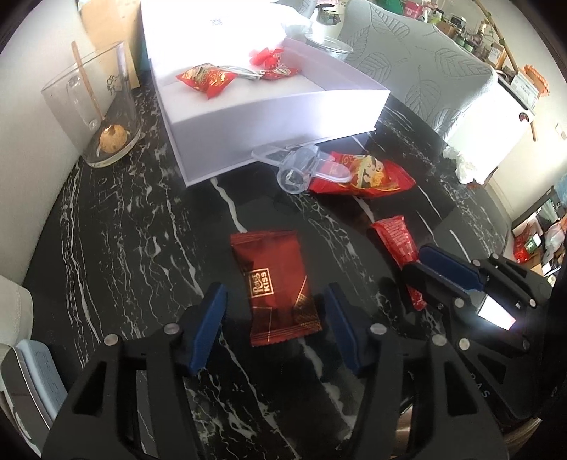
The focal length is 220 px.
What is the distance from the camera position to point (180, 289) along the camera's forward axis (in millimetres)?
123

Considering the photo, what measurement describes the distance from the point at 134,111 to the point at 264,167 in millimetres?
148

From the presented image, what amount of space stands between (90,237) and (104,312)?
65mm

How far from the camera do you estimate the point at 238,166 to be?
0.563 feet

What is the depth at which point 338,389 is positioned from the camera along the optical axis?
10.1 centimetres

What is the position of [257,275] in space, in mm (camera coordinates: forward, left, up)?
(128, 11, -29)

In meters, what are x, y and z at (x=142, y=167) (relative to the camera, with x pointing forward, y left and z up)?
(0.167, 0.122, 0.055)

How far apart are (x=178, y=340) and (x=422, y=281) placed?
139mm

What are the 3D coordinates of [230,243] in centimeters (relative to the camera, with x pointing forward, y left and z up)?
(14.2, 3.0, -1.1)

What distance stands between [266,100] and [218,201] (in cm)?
8.1

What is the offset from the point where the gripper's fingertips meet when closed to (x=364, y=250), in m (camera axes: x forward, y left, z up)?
(0.019, -0.065, 0.018)

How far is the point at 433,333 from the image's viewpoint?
4.72 inches

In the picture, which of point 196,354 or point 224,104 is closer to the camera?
point 196,354

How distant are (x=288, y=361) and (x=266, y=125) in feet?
0.531

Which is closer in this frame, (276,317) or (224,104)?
(276,317)

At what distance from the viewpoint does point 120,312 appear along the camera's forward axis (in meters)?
0.108

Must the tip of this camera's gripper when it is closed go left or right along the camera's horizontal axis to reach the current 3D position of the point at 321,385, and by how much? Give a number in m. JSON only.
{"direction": "right", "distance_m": 0.027}

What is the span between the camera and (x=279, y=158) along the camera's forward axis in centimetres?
15.3

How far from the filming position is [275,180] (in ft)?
0.562

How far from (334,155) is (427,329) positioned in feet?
0.549

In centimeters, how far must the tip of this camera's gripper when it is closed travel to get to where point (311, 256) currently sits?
3.1

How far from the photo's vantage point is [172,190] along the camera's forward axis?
15.8 cm

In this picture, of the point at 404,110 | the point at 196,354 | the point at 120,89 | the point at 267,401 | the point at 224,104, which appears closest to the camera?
the point at 196,354

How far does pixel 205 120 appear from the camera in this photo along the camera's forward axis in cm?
12.1

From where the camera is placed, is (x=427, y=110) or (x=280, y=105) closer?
(x=280, y=105)

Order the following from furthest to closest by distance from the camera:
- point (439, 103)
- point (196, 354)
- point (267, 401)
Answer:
point (439, 103)
point (267, 401)
point (196, 354)

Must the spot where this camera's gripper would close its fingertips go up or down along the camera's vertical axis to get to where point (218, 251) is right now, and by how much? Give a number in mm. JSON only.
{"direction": "up", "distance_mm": 19}
